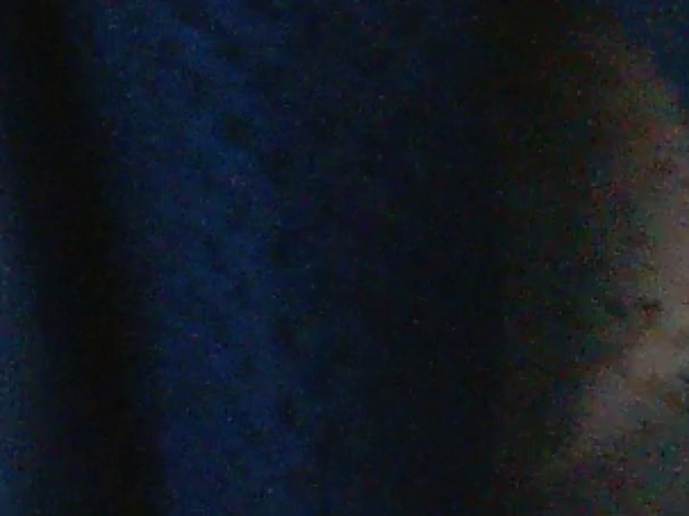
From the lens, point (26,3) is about 0.077 metres away.
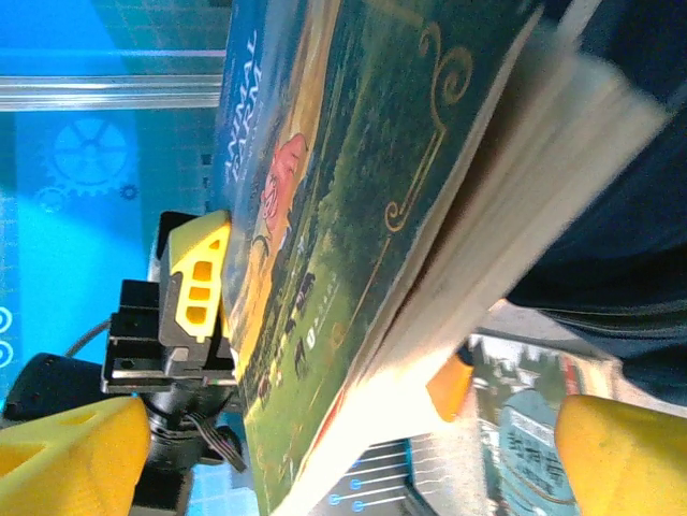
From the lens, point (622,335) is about 0.177 metres away.
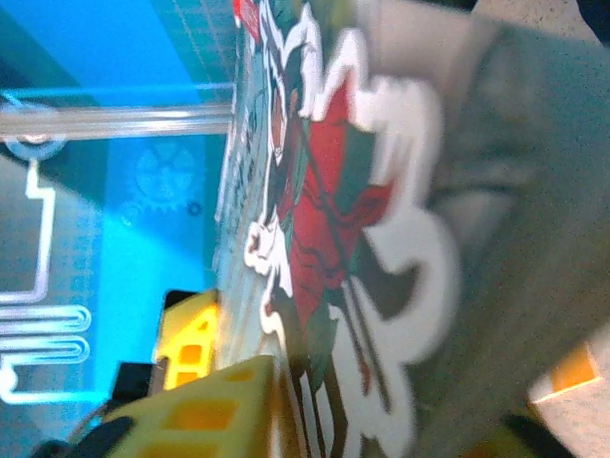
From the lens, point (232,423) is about 0.062 metres away.
